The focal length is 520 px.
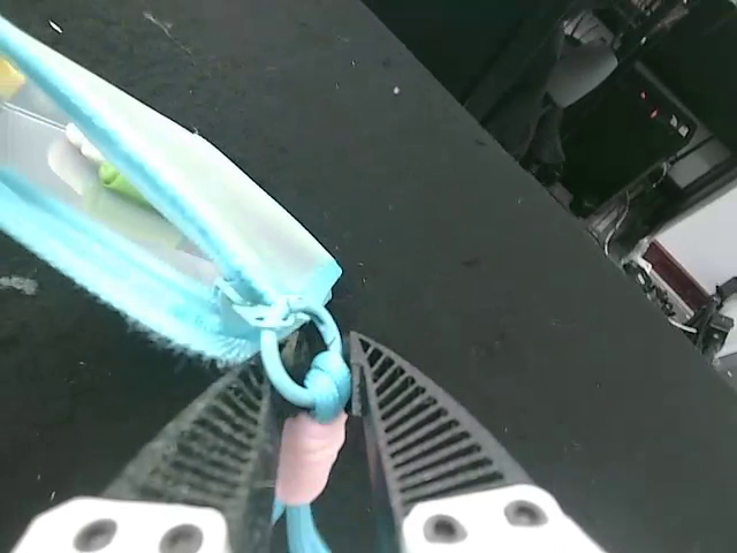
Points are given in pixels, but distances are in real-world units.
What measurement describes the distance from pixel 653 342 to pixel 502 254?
0.432 feet

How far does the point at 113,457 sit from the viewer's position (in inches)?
9.30

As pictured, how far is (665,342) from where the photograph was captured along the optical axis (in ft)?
1.29

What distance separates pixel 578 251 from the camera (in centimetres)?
41.1

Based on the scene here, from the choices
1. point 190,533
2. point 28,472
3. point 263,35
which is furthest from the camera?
point 263,35

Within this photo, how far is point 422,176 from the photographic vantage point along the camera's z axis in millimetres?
393

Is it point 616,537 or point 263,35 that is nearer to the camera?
point 616,537

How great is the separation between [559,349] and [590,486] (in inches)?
3.42

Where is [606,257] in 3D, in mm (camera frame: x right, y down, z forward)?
(194, -12, 419)

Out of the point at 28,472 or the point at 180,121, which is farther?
the point at 180,121

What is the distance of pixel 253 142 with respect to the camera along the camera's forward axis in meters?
0.35

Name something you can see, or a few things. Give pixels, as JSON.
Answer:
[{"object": "slider", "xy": [247, 311]}, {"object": "pouch", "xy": [172, 186]}]

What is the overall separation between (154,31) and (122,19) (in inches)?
0.88

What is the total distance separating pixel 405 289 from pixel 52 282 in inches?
7.80

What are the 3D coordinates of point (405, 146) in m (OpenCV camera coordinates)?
(0.033, -0.097, 0.402)

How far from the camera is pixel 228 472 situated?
0.09 metres

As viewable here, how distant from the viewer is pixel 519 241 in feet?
1.30

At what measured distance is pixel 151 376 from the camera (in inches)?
10.14
